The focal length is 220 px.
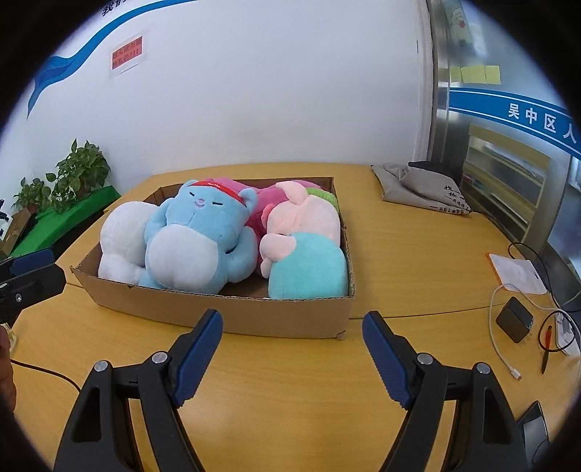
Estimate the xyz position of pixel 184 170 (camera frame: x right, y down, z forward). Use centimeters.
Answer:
(-52.1, -38.9, 94.3)

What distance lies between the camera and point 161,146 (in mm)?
873

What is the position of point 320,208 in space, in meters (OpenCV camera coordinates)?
(0.036, -0.054, 0.278)

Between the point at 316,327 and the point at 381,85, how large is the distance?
94.5cm

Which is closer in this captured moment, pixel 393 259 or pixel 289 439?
pixel 289 439

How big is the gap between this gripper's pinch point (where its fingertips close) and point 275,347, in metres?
0.158

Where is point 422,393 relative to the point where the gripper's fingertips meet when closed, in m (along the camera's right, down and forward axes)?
(0.043, 0.011, -0.075)

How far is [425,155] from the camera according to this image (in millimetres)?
835

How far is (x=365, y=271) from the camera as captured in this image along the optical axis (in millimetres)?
363

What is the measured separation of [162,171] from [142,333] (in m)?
0.975

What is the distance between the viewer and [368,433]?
0.165 metres

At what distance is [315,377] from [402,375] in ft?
0.622

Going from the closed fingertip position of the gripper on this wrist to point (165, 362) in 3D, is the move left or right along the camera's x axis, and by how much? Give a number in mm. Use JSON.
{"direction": "left", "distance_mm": 50}

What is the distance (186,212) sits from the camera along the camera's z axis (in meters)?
0.267

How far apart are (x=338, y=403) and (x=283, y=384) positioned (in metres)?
0.066

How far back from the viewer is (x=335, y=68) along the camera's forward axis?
0.656 m

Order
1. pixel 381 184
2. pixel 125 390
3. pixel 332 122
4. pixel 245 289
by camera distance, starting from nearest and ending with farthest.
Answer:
pixel 125 390
pixel 245 289
pixel 381 184
pixel 332 122

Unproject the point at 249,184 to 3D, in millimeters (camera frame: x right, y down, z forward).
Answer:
(-101, -157, 509)

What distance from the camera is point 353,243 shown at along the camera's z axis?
0.431m

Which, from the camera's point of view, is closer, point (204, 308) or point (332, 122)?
point (204, 308)

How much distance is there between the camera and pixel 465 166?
25.45 inches

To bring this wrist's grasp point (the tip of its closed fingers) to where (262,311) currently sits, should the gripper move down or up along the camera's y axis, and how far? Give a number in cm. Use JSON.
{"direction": "down", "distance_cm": 2.9}

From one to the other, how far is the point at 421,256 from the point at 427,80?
0.852 m

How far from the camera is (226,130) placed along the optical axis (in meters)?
0.842

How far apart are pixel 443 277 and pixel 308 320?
280mm

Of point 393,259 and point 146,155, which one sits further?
point 146,155

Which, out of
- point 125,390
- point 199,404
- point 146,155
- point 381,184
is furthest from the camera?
point 146,155
